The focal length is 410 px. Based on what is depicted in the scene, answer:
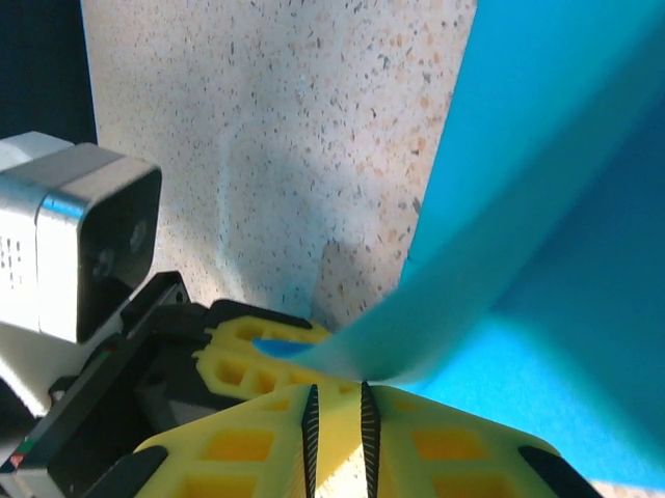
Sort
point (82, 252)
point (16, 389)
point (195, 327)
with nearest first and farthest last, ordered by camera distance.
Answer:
point (82, 252)
point (16, 389)
point (195, 327)

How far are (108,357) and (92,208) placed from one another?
0.205ft

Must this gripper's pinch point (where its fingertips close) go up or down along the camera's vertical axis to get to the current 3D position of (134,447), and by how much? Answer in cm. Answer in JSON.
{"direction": "down", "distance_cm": 2.6}

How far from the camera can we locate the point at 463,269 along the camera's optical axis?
0.358 feet

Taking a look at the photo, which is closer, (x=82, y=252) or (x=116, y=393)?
(x=82, y=252)

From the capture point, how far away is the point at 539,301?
0.318ft

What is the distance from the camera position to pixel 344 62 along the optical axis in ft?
0.452

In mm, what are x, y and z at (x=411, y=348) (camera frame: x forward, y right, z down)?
(123, 24, 29)

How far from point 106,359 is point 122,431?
2.3 cm

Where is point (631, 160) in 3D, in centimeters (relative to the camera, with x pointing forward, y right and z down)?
(7.7, 5.7, -1.8)

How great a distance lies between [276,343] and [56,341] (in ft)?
0.223

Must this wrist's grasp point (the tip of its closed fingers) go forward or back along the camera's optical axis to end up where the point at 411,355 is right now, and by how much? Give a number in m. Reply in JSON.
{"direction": "forward", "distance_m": 0.032}

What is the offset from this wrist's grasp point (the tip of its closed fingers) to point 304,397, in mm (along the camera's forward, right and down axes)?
(-12, -7, -6)

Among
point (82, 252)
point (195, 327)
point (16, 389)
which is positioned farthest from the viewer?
point (195, 327)

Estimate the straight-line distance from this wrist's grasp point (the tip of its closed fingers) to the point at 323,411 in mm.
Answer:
32

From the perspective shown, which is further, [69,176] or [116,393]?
[116,393]

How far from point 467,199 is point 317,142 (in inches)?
2.76

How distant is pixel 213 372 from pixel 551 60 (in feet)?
0.402

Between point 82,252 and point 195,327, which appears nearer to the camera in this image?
point 82,252

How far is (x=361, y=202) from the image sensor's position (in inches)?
5.63

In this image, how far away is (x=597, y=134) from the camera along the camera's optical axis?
0.267 ft

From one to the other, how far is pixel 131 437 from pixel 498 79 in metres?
0.145

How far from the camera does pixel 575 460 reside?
97 mm

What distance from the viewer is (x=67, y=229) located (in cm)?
8.7

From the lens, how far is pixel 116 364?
0.127 m

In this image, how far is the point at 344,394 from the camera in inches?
5.14

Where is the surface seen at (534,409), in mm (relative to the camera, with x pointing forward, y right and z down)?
(104, 52, 40)
